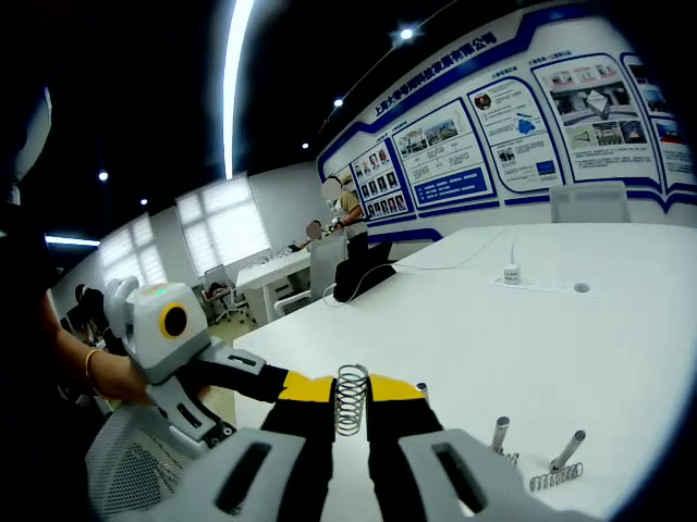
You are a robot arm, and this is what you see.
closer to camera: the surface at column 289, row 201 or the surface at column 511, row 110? The surface at column 511, row 110.
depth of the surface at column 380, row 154 Around 3.00 meters.
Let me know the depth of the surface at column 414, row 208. Around 2.96 meters.
